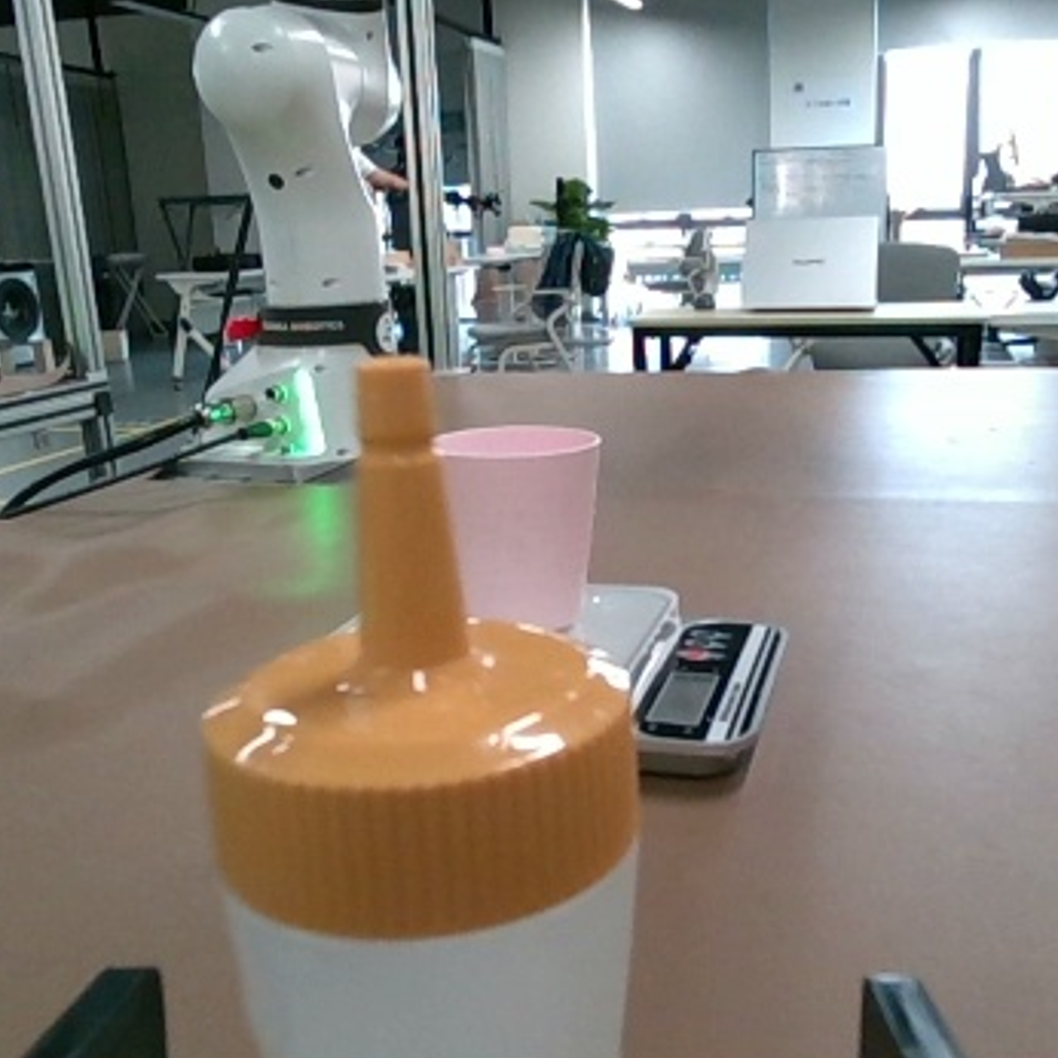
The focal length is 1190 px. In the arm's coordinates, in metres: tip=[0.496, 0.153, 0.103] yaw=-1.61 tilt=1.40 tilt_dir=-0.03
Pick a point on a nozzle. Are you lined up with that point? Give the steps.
Nozzle: at (411, 518)
Going straight down, the gripper lands at: (523, 998)
Gap right in the image ≈ -0.009 m
Gap up in the image ≈ 0.000 m
Image right, in the arm's axes = (cos(yaw), sin(yaw)) = (cos(-1.61), sin(-1.61)) = (-0.039, -0.999)
Image up, in the arm's axes = (-sin(yaw), cos(yaw)) = (0.999, -0.039)
Move = gap right × image right + gap up × image up = -0.009 × (-0.039, -0.999) + 0.000 × (0.999, -0.039) = (0.000, 0.009) m
New position = tip + move = (0.496, 0.153) + (0.000, 0.009) = (0.496, 0.162) m
Distance to move = √(0.000² + 0.009²) = 0.009 m
Lined up (within 0.02 m)? 0.009 < 0.02, so yes
